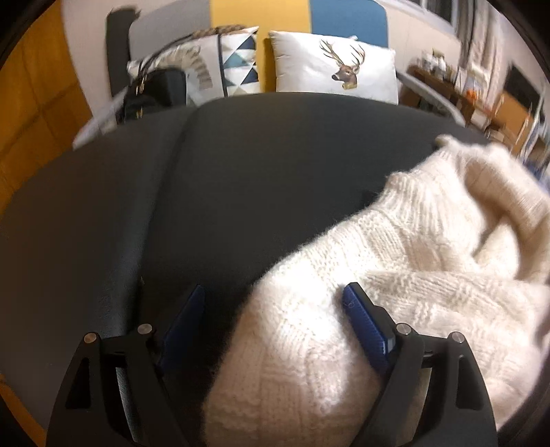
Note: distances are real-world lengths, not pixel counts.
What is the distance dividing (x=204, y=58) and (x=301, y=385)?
816 mm

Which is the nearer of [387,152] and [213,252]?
[213,252]

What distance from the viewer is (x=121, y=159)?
0.25m

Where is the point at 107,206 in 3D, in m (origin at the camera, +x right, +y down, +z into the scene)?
(-0.197, -0.030, 0.199)

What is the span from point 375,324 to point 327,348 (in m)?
0.03

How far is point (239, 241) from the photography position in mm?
169

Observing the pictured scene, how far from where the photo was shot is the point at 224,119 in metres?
0.29

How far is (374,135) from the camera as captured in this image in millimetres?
257

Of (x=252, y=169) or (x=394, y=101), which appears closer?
(x=252, y=169)

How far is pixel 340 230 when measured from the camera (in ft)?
0.45

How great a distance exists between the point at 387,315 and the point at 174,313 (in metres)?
0.09

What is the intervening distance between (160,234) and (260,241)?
0.09 meters

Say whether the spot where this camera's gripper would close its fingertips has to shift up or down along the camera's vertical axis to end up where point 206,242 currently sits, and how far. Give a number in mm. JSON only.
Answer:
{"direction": "up", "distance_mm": 25}

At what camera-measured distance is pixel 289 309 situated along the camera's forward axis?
0.10m

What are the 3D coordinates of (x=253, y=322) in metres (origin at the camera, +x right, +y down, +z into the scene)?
(-0.009, 0.048, 0.105)

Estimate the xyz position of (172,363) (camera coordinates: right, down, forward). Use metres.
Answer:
(-0.037, 0.051, 0.063)

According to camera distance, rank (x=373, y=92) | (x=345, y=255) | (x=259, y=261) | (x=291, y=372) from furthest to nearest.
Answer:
(x=373, y=92), (x=259, y=261), (x=345, y=255), (x=291, y=372)

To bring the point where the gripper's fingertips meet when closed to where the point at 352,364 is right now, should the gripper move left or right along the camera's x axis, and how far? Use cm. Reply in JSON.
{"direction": "right", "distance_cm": 3.8}

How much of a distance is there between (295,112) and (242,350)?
0.32 meters

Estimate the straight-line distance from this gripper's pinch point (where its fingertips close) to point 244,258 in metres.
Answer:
0.04

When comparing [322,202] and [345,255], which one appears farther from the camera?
[322,202]

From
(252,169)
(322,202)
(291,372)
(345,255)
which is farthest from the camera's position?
(252,169)

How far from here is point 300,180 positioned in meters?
0.20

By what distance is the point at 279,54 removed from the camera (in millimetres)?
563

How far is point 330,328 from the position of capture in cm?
9.6

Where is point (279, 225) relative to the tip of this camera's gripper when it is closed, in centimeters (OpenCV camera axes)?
(0.7, -3.9, 4.6)

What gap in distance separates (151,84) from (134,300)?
69.0 centimetres
